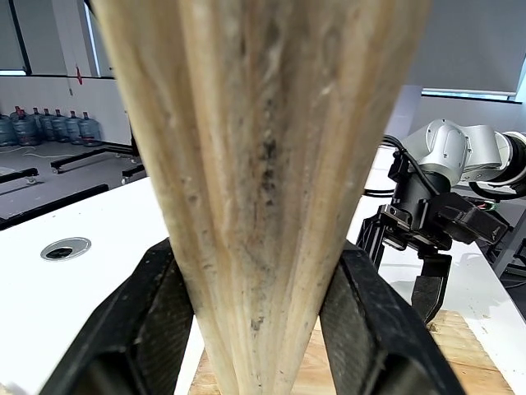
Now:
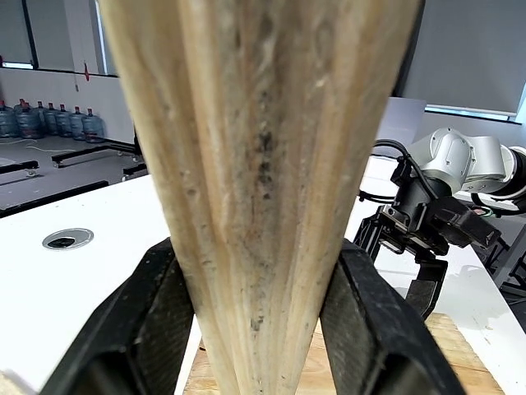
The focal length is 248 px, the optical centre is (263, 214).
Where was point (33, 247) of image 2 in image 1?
[31, 258]
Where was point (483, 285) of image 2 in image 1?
[484, 275]
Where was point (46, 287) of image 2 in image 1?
[46, 299]
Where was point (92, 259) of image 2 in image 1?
[90, 268]
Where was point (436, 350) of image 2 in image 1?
on the gripper
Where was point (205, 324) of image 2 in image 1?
on the gripper
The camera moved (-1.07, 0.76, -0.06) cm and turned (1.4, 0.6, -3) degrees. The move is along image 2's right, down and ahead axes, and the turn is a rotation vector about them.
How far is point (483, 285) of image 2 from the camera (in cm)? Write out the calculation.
In image 1: (484, 275)
Lens distortion: small
Corrected for the turn = (484, 275) rotated by (-1.4, -0.6, 3) degrees = (477, 292)
Disparity in y = 292 - 285 = 7 px, too small to triangulate
Depth ≈ 34.5 cm
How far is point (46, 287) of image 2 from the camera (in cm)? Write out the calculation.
In image 1: (46, 299)
Lens distortion: small
Corrected for the turn = (46, 299) rotated by (-1.4, -0.6, 3) degrees = (35, 295)
Disparity in x = 35 - 46 = -11 px
Pixels from centre = 35 - 263 = -228 px
Depth = (focal length · move right - pixels from centre · move ahead) / disparity = (248 · (-1.07) - (-228) · (-0.06)) / (-11) = (-265.36 - 13.68) / (-11) = -279.04 / (-11) = 25.4 cm
